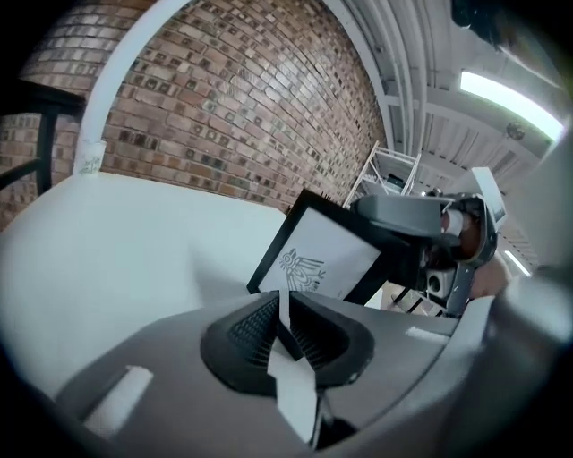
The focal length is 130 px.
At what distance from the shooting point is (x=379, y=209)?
0.101 m

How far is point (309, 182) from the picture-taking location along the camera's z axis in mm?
1157

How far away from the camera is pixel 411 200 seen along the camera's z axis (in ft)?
0.292

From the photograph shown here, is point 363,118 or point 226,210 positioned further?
point 363,118

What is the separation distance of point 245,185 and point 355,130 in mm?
1313

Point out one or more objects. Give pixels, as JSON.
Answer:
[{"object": "red-brown brick wall", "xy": [241, 97]}]

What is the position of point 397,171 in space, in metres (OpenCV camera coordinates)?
(1.674, -0.829, 1.635)

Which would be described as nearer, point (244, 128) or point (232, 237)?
point (232, 237)

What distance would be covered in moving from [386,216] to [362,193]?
2402 millimetres

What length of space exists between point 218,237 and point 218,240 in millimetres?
12

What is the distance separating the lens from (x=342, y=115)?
3.154ft

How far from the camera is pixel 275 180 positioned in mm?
923

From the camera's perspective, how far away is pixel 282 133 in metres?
0.760

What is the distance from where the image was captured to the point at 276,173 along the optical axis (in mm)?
898

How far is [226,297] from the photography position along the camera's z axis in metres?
0.155

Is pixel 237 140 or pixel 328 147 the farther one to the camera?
pixel 328 147

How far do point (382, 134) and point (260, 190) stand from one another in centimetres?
215.3

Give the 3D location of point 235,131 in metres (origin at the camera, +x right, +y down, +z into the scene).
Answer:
(-0.264, -0.493, 0.593)
